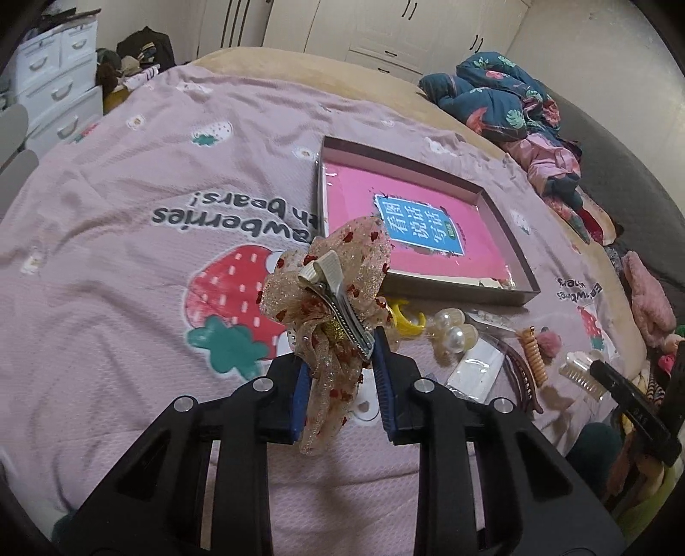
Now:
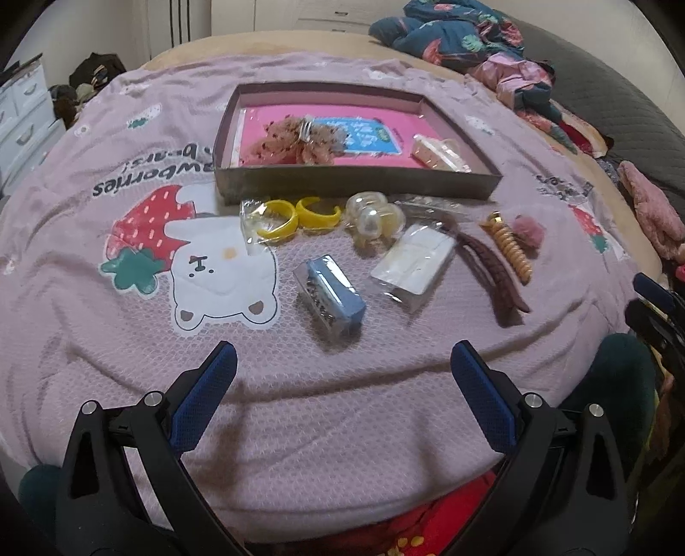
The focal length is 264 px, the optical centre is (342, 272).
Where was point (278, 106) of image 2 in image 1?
[357, 170]
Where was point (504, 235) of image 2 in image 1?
[533, 347]
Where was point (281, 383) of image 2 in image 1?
[383, 469]
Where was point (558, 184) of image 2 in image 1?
[574, 286]
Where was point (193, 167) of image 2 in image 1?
[282, 230]
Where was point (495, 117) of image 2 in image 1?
[530, 210]
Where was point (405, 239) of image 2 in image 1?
[472, 353]
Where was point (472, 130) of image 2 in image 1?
[515, 230]
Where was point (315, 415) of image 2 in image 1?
[403, 490]
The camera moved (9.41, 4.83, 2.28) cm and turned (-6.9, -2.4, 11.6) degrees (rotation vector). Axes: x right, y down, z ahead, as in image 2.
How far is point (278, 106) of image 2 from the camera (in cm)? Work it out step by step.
Same point in image 1: (357, 170)
Lens distortion: too large to triangulate
Depth by eye ≈ 32.1 cm
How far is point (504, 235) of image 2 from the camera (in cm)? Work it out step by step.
Same point in image 1: (533, 347)
Lens distortion: too large to triangulate
Depth by eye ≈ 22.3 cm
